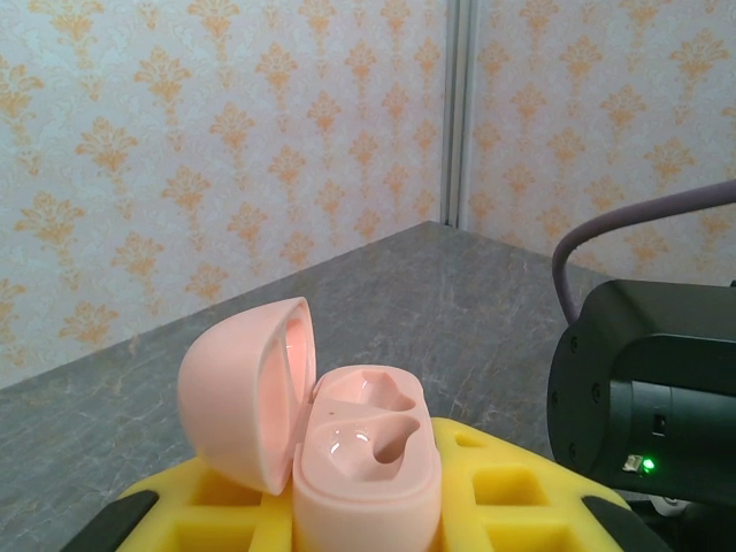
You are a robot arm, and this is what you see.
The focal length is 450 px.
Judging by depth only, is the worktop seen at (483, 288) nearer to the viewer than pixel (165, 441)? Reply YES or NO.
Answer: NO
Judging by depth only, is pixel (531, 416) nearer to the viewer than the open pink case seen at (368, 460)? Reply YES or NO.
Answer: NO
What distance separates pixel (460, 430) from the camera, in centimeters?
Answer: ~8 cm
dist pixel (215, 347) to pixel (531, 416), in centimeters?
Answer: ~40 cm
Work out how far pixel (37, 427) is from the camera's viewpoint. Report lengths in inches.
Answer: ~16 in
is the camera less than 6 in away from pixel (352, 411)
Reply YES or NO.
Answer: YES
